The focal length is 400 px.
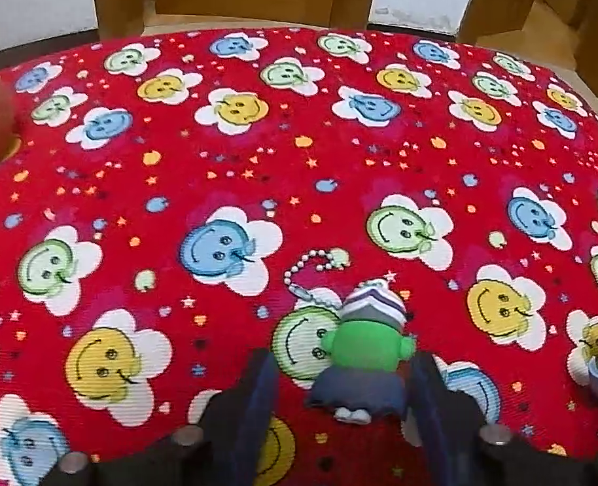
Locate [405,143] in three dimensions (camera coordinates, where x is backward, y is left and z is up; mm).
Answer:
(-193, -53, 50)

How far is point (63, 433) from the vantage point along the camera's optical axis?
103mm

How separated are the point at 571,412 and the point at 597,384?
0.01 m

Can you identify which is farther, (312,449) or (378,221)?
(378,221)

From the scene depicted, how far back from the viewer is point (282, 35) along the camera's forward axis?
0.838 feet

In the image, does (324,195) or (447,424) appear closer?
(447,424)

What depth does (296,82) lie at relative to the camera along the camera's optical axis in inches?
8.61

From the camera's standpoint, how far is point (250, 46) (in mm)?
243

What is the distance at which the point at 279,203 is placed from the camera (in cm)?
16.3

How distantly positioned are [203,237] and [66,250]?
0.193 feet

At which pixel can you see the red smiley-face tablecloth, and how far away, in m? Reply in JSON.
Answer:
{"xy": [352, 137], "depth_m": 0.193}

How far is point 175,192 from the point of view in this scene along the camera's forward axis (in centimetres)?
16.5

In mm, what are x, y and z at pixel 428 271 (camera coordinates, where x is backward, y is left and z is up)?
(-147, -49, -11)

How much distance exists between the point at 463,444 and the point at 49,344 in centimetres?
13.3

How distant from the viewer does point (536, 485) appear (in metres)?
0.05

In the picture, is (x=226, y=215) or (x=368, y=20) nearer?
(x=226, y=215)

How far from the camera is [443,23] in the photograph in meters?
1.27

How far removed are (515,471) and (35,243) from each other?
18.1 cm
